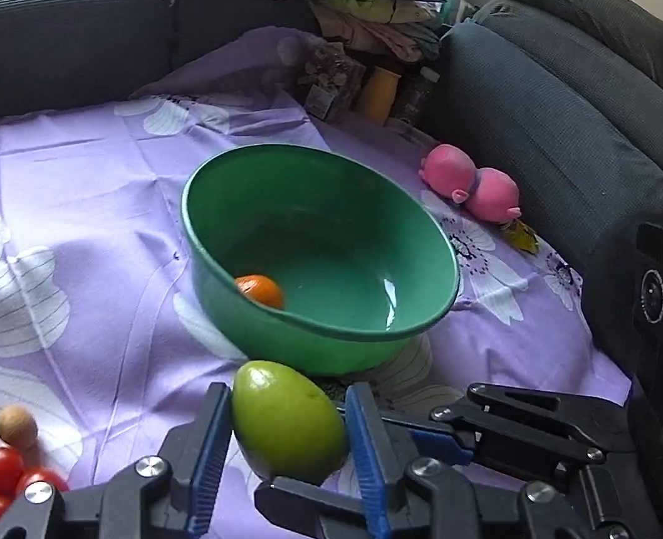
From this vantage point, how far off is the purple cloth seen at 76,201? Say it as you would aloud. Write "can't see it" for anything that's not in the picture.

twenty-nine centimetres

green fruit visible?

yes

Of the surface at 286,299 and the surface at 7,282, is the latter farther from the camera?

no

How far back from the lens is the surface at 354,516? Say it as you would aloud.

eight centimetres

